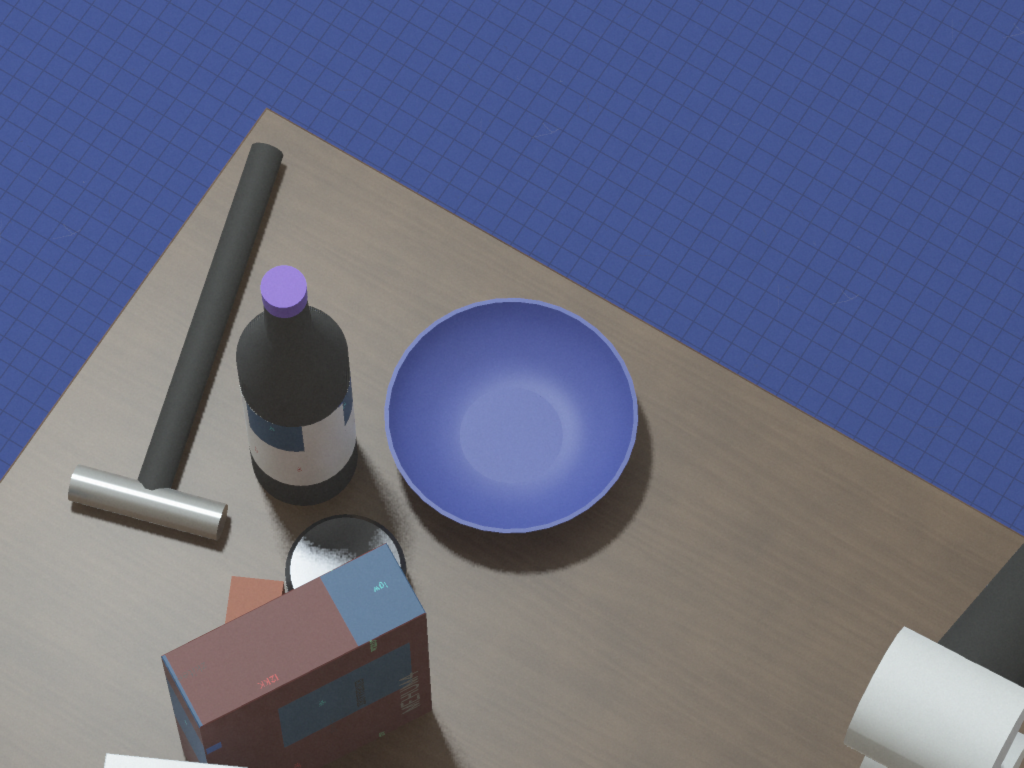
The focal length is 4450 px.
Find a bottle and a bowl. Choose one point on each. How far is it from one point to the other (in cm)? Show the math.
Bottle: at (297, 395), depth ~ 298.1 cm
Bowl: at (511, 415), depth ~ 318.2 cm
Gap in the image plane ~ 14.4 cm
Depth gap = 318.2 - 298.1 = 20.1 cm
Straight-line distance = sqrt(gap in the image plane**2 + depth gap**2) = sqrt(14.4**2 + 20.1**2) = 24.7 cm
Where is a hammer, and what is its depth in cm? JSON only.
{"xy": [190, 377], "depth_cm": 317.0}
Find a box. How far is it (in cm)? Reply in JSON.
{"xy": [306, 671], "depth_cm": 289.8}
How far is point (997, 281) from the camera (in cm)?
422.3
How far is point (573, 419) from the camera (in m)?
3.180
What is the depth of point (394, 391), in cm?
315.1
